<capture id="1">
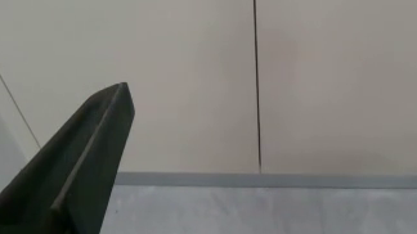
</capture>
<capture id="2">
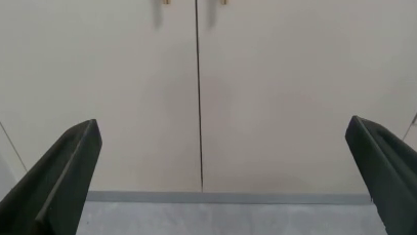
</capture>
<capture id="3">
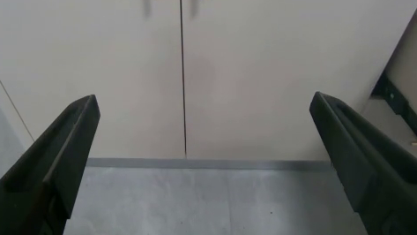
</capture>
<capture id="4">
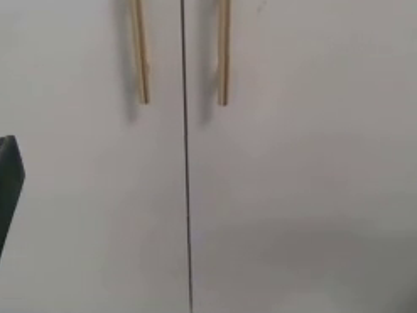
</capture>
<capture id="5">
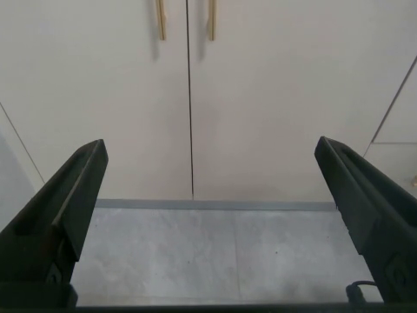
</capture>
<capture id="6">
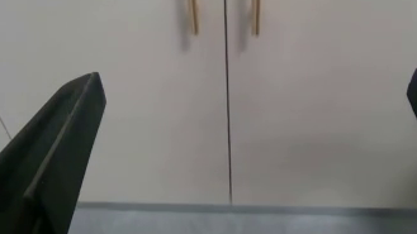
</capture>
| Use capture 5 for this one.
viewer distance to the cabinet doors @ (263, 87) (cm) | 54 |
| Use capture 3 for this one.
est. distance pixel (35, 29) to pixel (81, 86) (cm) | 14 |
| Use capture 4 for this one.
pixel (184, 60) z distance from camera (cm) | 55 |
